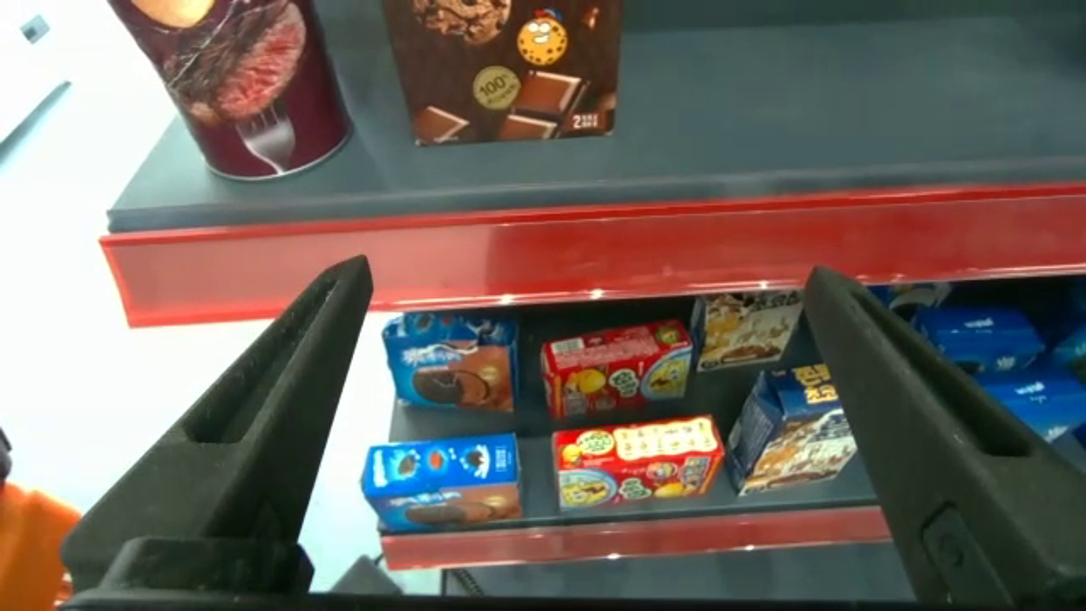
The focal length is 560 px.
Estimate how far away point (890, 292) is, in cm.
59.7
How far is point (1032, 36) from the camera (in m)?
0.306
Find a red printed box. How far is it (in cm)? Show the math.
Position in the image: (615, 367)
Opposite edges: (545, 382), (689, 355)
Size in pixels = sqrt((689 - 545)^2 + (382 - 355)^2) = 147 px
Actual size: about 15.0 cm
Distance from the camera = focal length * actual size / size in pixels = 560 * 15.0 / 147 = 57.1 cm
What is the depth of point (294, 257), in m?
0.233
